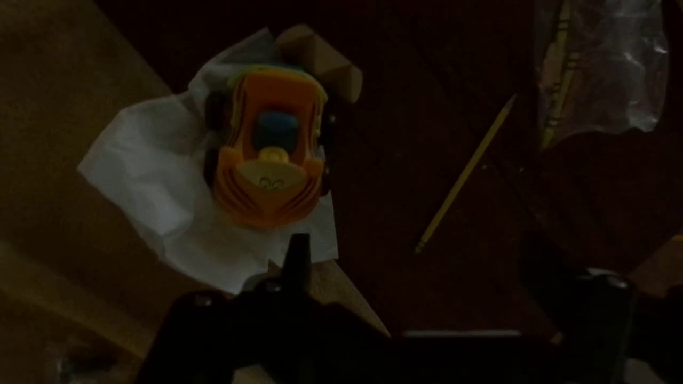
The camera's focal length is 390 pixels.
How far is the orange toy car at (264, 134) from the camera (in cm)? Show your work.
Real size ≈ 11.1 cm
Edge pixels: (262, 227), (267, 65)
Size in pixels = √((267 − 262)² + (227 − 65)²) = 162 px
Distance = focal length × real size ÷ size in pixels = 390 × 11.1 ÷ 162 = 26.7 cm
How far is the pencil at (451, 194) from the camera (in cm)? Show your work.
Real size ≈ 17.1 cm
Edge pixels: (414, 253), (515, 94)
Size in pixels = √((515 − 414)² + (253 − 94)²) = 188 px
Distance = focal length × real size ÷ size in pixels = 390 × 17.1 ÷ 188 = 35.5 cm
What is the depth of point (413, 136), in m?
0.344
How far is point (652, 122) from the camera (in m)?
0.338
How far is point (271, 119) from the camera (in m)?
0.258
